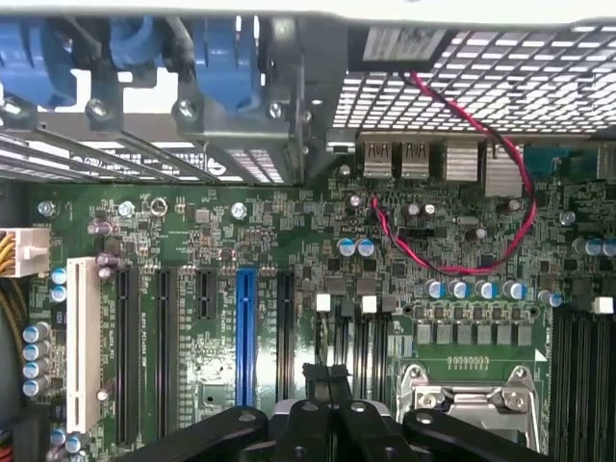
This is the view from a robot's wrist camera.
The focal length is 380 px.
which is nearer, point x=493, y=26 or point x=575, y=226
point x=493, y=26
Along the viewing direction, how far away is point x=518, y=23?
4.8 centimeters
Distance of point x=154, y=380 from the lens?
19.7 centimeters
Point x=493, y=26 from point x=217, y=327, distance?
18.2 centimeters
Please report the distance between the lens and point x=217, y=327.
19.8 centimeters
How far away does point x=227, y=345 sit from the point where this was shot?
19.8 centimeters
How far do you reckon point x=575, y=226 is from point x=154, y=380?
23.5 centimeters
